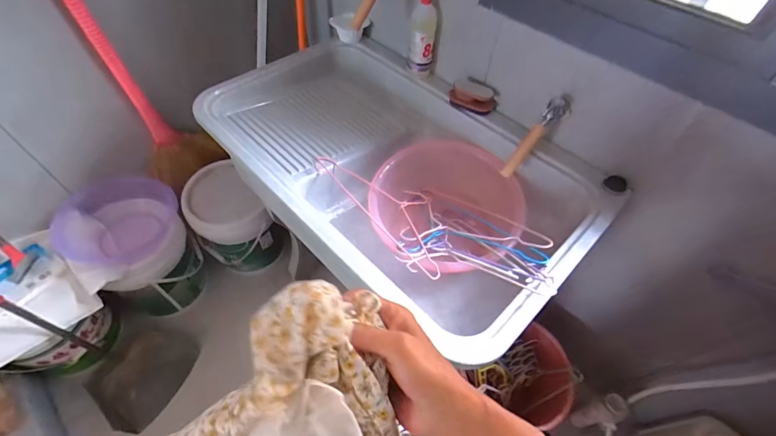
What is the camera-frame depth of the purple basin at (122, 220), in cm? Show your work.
Edges: (51, 219), (178, 219)
Physical span parallel to the image plane ≈ 39.7 cm
Span in pixels = 178 - 51 = 127 px
Focal length ≈ 370 px
Depth = focal length * physical span / span in pixels = 370 * 39.7 / 127 = 115.7 cm
